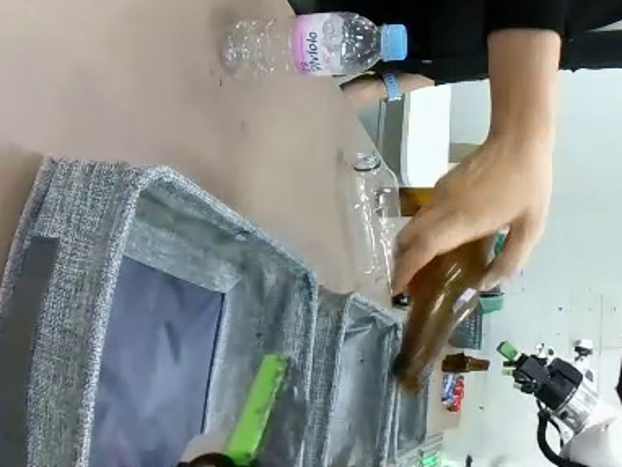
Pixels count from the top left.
Comparing how far the point at (347, 262) and the point at (62, 331) are from the camera, the nearer is the point at (62, 331).
The point at (189, 111) lies at a distance from the point at (23, 254) of about 0.225 m.
From the lens, the point at (59, 240) is about 0.295 m away.
The camera depth at the point at (189, 111) is 0.483 m.
Comparing the point at (310, 139) and the point at (139, 458), the smaller distance from the camera belongs to the point at (139, 458).
